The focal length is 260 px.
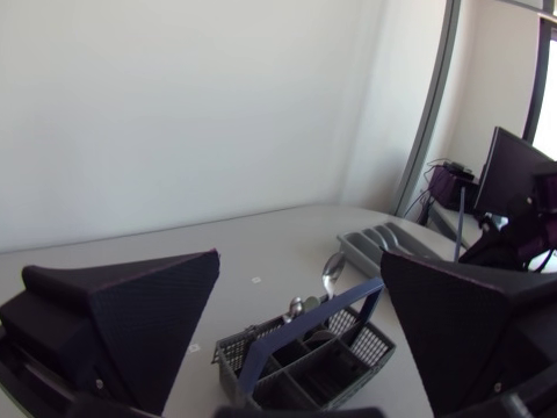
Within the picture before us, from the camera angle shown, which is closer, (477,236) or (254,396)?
(254,396)

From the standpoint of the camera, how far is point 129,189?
59.0cm

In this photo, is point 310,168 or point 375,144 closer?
point 310,168

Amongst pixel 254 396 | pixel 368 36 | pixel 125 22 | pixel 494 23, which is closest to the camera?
pixel 254 396

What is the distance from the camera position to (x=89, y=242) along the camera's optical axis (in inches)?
21.83

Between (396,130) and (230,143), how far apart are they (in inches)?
36.06

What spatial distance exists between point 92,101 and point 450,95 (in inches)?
84.77

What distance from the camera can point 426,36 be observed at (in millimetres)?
1031

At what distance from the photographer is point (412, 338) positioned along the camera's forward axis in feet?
0.264

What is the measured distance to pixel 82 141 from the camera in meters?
0.462

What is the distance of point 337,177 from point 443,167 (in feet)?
2.556

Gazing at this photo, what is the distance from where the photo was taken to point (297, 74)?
732 millimetres

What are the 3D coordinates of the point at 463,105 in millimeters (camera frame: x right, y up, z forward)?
(1602, 884, 1742)

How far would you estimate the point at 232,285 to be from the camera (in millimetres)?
568

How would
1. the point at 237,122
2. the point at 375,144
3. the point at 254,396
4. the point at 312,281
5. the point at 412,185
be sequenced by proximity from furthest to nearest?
the point at 375,144 → the point at 412,185 → the point at 237,122 → the point at 312,281 → the point at 254,396

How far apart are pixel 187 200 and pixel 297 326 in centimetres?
56.1

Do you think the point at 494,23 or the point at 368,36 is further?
the point at 494,23

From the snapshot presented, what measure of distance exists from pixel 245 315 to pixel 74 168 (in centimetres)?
50.5

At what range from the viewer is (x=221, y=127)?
67.4cm

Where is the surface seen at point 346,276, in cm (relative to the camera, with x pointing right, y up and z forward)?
(17.5, -18.0, 65.8)

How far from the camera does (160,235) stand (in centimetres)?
66.7

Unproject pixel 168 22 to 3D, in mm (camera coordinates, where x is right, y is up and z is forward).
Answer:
(-261, 414, 450)

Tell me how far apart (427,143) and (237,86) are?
0.785 meters
